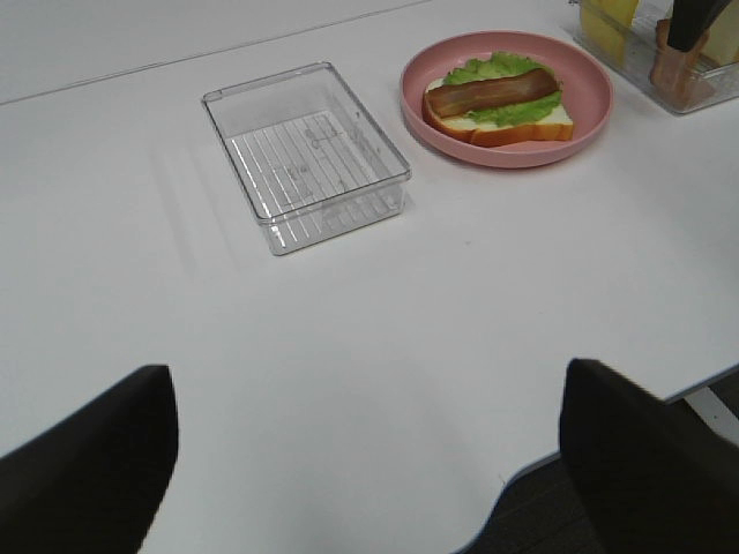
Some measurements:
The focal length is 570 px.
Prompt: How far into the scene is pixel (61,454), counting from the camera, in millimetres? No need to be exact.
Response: roughly 82 millimeters

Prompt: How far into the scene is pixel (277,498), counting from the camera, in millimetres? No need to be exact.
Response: roughly 344 millimeters

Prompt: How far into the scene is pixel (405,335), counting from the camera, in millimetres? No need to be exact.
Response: roughly 417 millimeters

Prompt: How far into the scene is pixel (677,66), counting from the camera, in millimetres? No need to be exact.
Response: roughly 553 millimeters

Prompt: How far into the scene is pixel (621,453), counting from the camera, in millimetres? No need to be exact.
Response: roughly 97 millimeters

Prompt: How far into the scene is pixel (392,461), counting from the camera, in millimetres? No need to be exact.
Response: roughly 357 millimeters

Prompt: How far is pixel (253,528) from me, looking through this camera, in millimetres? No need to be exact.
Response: roughly 334 millimeters

